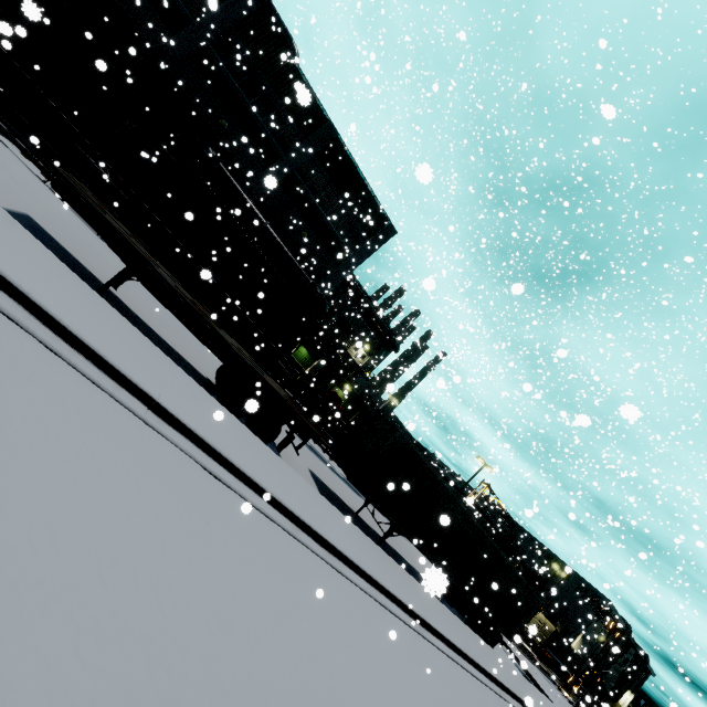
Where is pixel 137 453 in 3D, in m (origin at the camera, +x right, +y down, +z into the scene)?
(-3.00, 1.39, 4.90)

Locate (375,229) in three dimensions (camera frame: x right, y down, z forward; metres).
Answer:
(1.67, -9.64, 27.41)

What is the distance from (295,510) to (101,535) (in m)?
4.86

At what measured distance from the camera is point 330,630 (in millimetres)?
5719

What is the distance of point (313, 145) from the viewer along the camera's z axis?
2406 cm

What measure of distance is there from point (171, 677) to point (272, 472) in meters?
5.77

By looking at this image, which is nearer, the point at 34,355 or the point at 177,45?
the point at 34,355

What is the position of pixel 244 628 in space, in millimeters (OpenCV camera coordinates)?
(-1241, 3131, 4031)

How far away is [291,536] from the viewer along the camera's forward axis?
7.32 m

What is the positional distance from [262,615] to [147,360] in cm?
518

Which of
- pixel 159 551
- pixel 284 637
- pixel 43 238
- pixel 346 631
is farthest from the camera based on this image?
pixel 43 238

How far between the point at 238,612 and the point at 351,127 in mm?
10377

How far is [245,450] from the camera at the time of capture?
8.19 m

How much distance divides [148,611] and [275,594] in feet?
7.87

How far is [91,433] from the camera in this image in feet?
14.3

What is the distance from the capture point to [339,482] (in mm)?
19312

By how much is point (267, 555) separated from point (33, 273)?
6024 millimetres

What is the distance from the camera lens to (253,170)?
2325cm

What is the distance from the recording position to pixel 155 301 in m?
13.6

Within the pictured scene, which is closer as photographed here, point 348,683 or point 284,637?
point 284,637

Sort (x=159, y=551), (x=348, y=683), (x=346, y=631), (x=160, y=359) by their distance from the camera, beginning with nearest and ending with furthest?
(x=159, y=551) → (x=348, y=683) → (x=346, y=631) → (x=160, y=359)

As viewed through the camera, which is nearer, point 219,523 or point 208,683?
point 208,683

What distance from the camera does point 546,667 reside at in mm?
41281
